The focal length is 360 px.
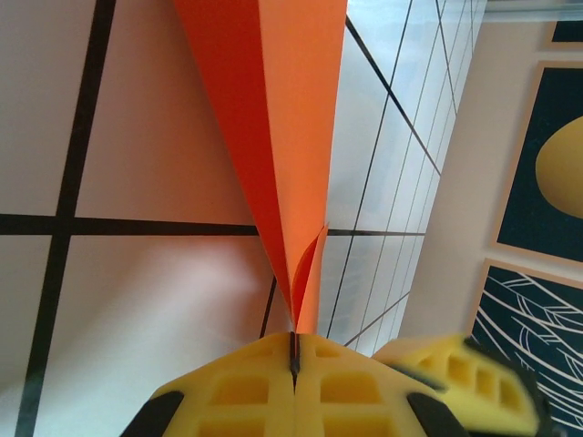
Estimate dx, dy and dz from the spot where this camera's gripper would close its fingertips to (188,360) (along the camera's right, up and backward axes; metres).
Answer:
(-0.036, -0.014, -0.030)

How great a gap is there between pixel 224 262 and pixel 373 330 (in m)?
0.32

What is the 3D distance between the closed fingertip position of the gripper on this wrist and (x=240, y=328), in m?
0.06

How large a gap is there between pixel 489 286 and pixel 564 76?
0.37 metres

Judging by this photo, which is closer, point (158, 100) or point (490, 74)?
point (158, 100)

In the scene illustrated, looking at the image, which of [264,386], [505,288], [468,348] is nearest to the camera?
[264,386]

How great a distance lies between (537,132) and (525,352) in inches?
14.60

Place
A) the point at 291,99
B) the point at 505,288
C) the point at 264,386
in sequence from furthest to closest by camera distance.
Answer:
the point at 505,288, the point at 291,99, the point at 264,386

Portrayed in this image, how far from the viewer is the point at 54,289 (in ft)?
0.25

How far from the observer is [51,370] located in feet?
0.27

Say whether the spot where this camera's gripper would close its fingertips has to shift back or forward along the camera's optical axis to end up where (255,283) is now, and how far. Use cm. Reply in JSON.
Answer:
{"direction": "forward", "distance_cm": 5.7}

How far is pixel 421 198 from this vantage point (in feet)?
1.56

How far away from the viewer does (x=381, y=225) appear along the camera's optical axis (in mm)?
318

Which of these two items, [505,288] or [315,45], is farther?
[505,288]

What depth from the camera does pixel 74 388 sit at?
0.09m

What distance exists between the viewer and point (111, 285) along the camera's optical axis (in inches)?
3.52

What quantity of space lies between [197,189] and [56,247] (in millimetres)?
41

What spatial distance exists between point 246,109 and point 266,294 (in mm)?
89

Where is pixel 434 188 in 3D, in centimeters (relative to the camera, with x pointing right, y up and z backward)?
(22.8, 5.0, -56.4)

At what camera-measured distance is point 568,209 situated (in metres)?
0.58

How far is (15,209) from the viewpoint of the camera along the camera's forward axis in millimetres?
67

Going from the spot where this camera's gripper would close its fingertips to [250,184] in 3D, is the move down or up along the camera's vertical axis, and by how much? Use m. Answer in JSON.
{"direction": "up", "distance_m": 0.045}

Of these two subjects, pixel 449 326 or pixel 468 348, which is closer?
pixel 468 348

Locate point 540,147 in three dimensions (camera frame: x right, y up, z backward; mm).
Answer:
(422, 122, -599)

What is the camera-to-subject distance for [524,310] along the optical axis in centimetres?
59.9

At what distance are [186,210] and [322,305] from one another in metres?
0.15

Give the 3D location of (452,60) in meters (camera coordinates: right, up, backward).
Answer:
(0.197, 0.194, -0.433)
